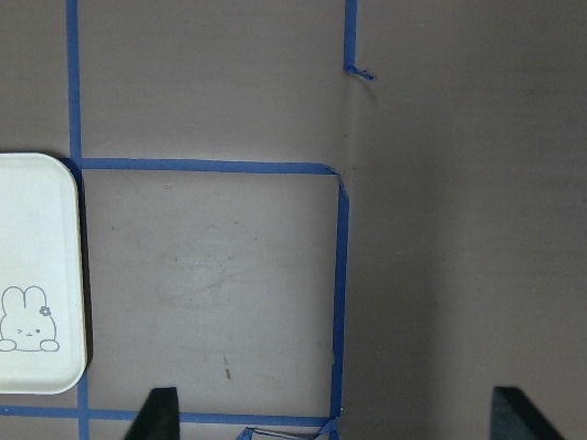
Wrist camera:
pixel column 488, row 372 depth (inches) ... 18.7
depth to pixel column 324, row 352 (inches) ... 18.8
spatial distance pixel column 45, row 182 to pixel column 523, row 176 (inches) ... 16.7
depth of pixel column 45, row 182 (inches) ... 18.2
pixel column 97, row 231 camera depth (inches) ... 18.5
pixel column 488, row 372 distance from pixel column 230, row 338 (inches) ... 9.5
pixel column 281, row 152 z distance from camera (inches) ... 17.8
